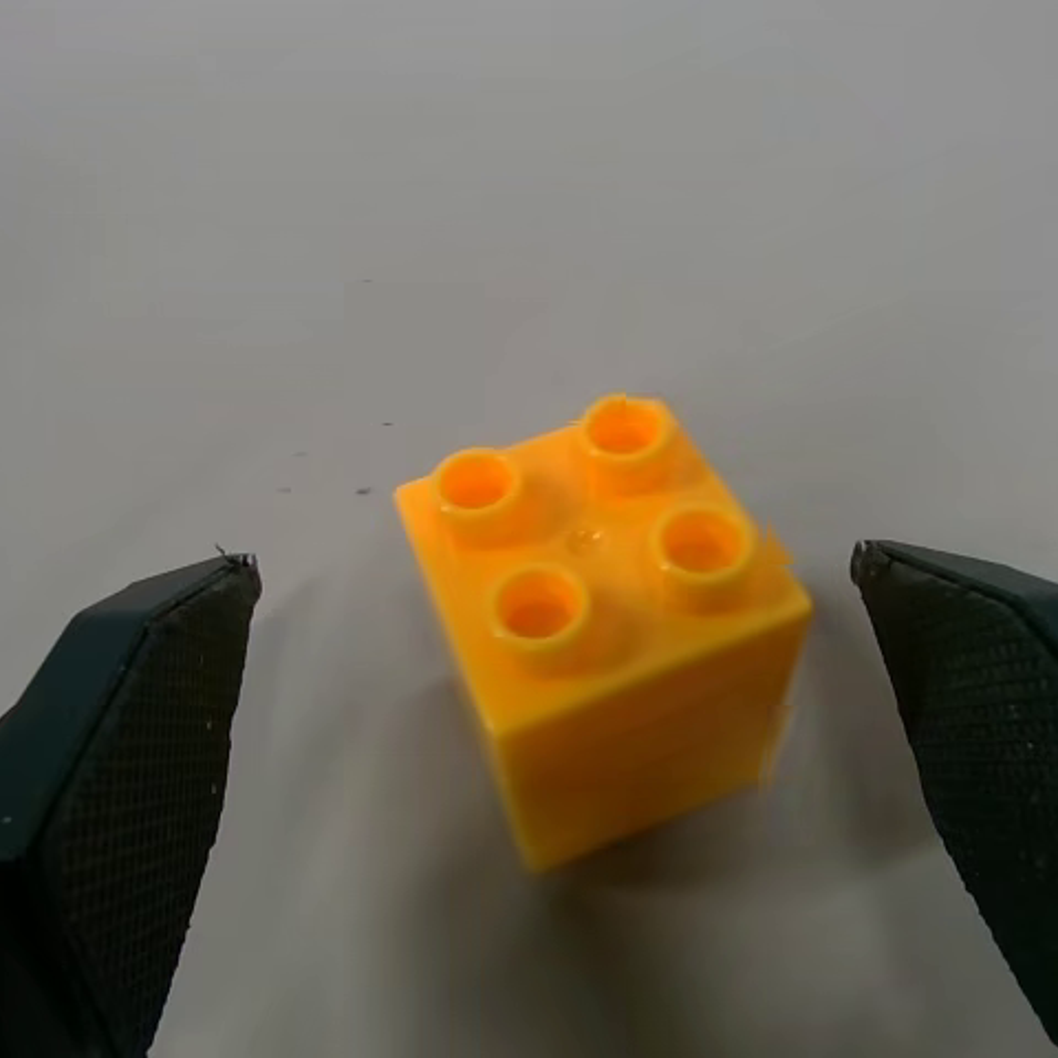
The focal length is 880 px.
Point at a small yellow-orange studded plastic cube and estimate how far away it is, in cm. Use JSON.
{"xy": [600, 620], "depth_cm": 8.2}
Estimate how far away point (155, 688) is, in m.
0.071
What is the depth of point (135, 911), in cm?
6.5
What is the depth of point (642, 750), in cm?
8.9
